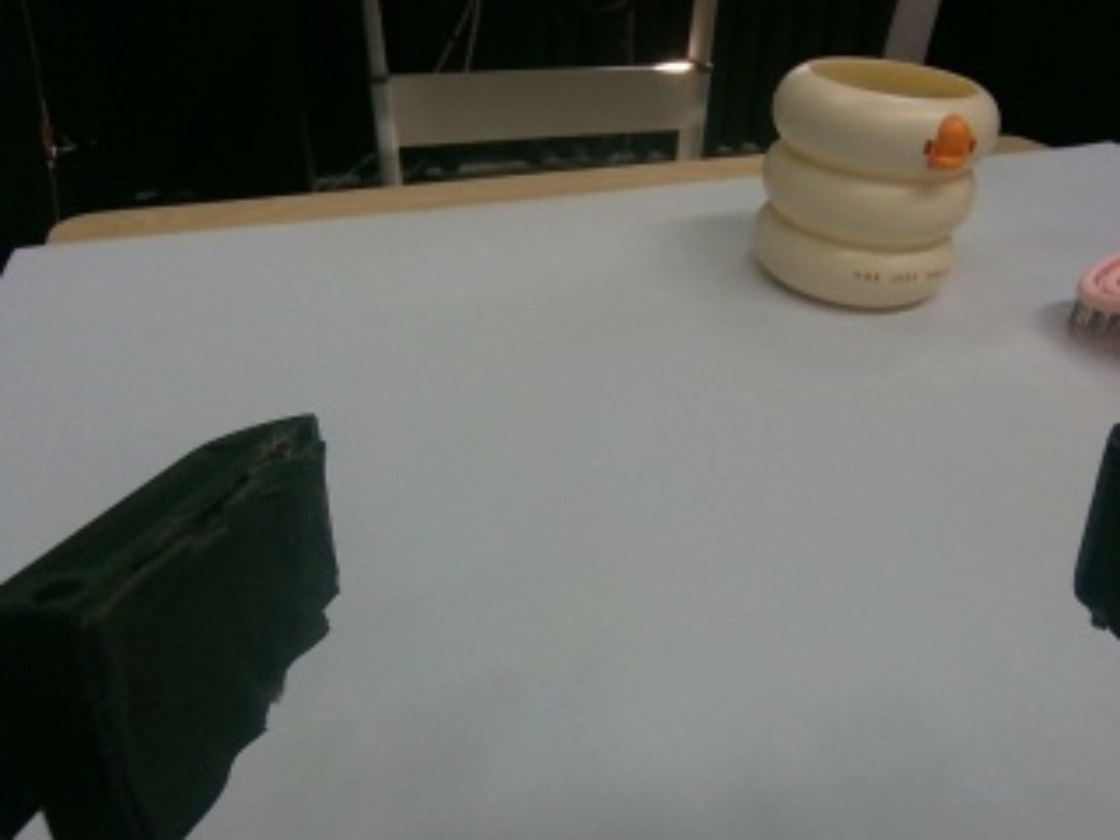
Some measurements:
Is the cup's width bigger than 0.07 m?
Answer: yep
